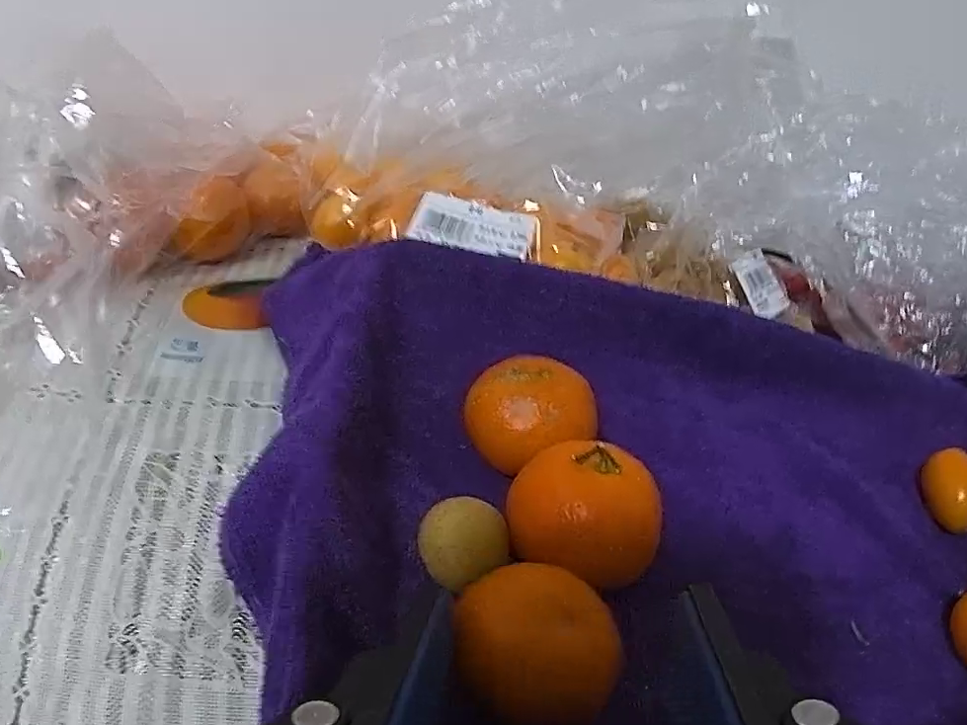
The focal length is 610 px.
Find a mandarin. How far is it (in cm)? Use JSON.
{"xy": [582, 506], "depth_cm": 15.2}
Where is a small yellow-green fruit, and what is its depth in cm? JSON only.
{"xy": [461, 536], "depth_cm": 14.8}
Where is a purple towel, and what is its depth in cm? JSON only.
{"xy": [784, 447], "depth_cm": 25.5}
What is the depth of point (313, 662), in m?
0.103
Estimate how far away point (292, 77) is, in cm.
28.4
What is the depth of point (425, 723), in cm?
8.5
